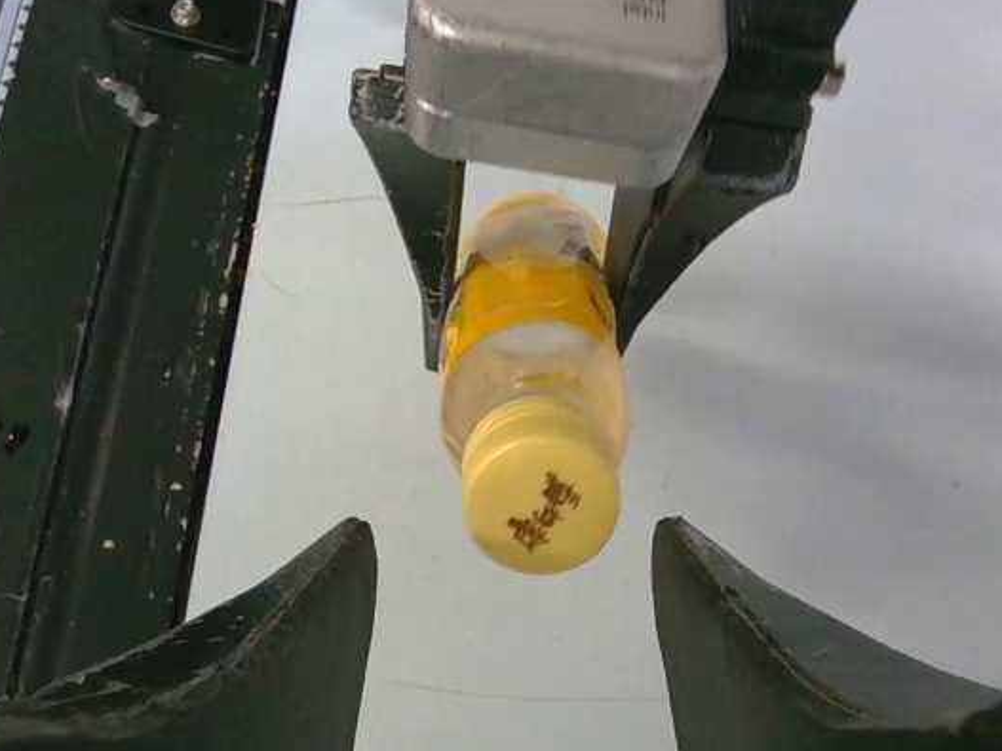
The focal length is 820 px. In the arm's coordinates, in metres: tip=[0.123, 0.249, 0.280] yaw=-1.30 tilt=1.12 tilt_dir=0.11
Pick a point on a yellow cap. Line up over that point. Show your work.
Yellow cap: at (539, 453)
Where the gripper would land: (507, 533)
Error right in the image ≈ 0.003 m
Error up in the image ≈ 0.014 m
Image right, in the arm's axes = (cos(yaw), sin(yaw)) = (cos(-1.30), sin(-1.30)) = (0.267, -0.964)
Image up, in the arm's axes = (-sin(yaw), cos(yaw)) = (0.964, 0.267)
Move = error right * image right + error up * image up = 0.003 * (0.267, -0.964) + 0.014 * (0.964, 0.267) = (0.014, 0.001) m
New position = tip + move = (0.123, 0.249) + (0.014, 0.001) = (0.137, 0.250) m
Distance to move = sqrt(0.014^2 + 0.001^2) = 0.014 m
Already lined up (within 0.02 m)? 0.014 < 0.02, so yes
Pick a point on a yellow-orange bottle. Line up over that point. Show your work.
Yellow-orange bottle: at (533, 381)
Where the gripper would land: (507, 533)
Error right in the image ≈ 0.008 m
Error up in the image ≈ 0.032 m
Image right, in the arm's axes = (cos(yaw), sin(yaw)) = (cos(-1.30), sin(-1.30)) = (0.267, -0.964)
Image up, in the arm's axes = (-sin(yaw), cos(yaw)) = (0.964, 0.267)
Move = error right * image right + error up * image up = 0.008 * (0.267, -0.964) + 0.032 * (0.964, 0.267) = (0.033, 0.001) m
New position = tip + move = (0.123, 0.249) + (0.033, 0.001) = (0.156, 0.250) m
Distance to move = sqrt(0.033^2 + 0.001^2) = 0.033 m
Already lined up (within 0.02 m)? 0.033 >= 0.02, so no
